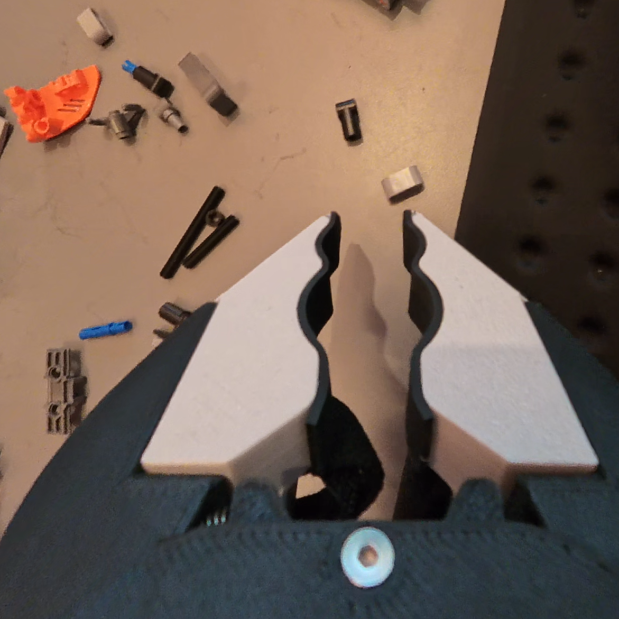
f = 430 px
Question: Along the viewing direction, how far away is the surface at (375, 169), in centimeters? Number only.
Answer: 16.9

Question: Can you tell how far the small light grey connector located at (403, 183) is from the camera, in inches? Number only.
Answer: 6.2

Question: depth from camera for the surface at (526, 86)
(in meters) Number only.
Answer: 0.131

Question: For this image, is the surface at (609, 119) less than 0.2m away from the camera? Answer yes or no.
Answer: Yes

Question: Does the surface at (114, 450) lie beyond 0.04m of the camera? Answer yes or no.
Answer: Yes

